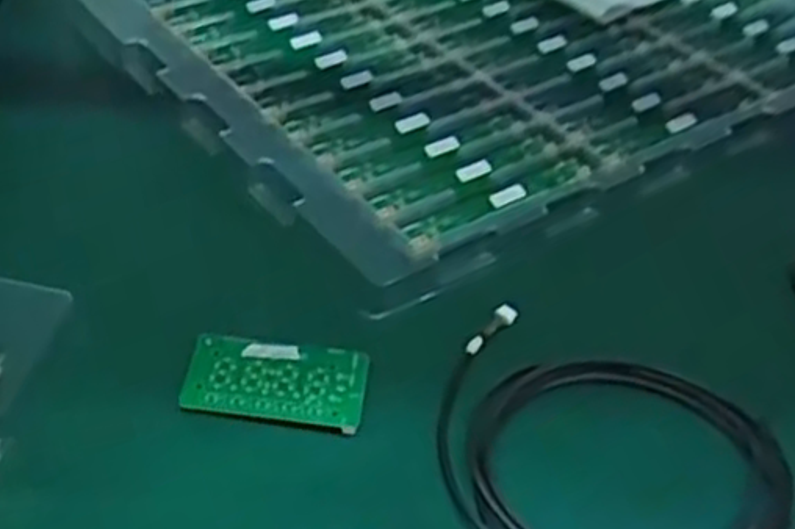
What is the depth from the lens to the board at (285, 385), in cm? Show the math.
Edge pixels: (187, 368), (364, 395)
Physical size parallel to the image plane: about 10.9 cm
Size in the image = sqrt((364 - 187)^2 + (395 - 368)^2) = 179 px
Focal length: about 1020 px
Depth = focal length * physical size / size in the image = 1020 * 10.9 / 179 = 62.1 cm
